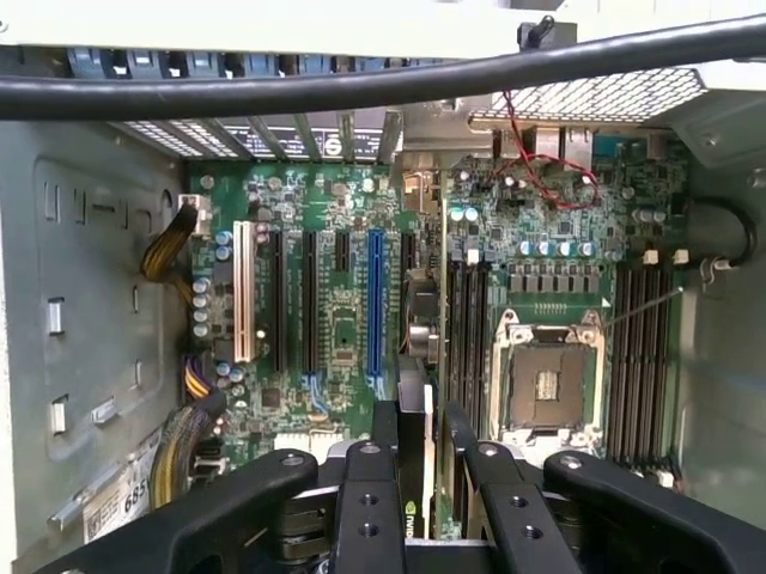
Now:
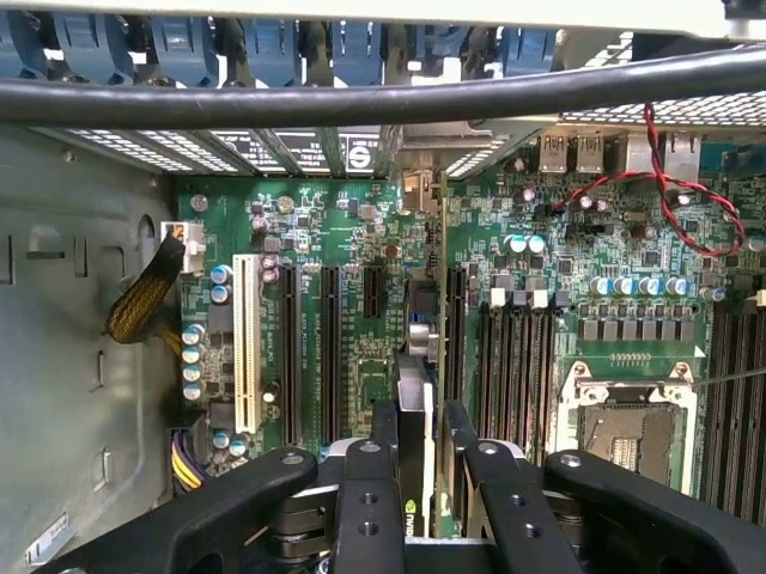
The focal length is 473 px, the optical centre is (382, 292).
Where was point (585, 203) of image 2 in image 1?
[509, 182]
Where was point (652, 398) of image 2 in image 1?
[568, 339]
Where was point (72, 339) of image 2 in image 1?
[118, 272]
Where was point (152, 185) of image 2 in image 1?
[171, 167]
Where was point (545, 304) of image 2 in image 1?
[476, 260]
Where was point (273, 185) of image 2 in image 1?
[265, 168]
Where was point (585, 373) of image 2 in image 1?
[514, 319]
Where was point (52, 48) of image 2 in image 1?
[120, 66]
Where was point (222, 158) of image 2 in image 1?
[227, 145]
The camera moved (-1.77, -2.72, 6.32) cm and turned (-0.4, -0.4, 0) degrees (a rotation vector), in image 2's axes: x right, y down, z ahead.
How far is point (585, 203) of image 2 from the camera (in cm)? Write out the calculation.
In image 1: (509, 182)
Lens distortion: small
Without the rotation = (509, 182) rotated by (0.4, 0.4, 0) degrees = (513, 178)
Parallax in x = 513 - 585 = -72 px
Pixels from centre = 513 - 382 = 131 px
Depth = (focal length × move right - pixels from centre × move ahead) / parallax = (473 × (-1.77) - 131 × 6.32) / (-72) = (-837.21 - 827.92) / (-72) = -1665.13 / (-72) = 23.1 cm
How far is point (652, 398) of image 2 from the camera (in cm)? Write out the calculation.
In image 1: (568, 339)
Lens distortion: small
Without the rotation = (568, 339) rotated by (0.4, 0.4, 0) degrees = (572, 336)
Parallax in x = 572 - 652 = -80 px
Pixels from centre = 572 - 382 = 190 px
Depth = (focal length × move right - pixels from centre × move ahead) / parallax = (473 × (-1.77) - 190 × 6.32) / (-80) = (-837.21 - 1200.8) / (-80) = -2038.01 / (-80) = 25.5 cm
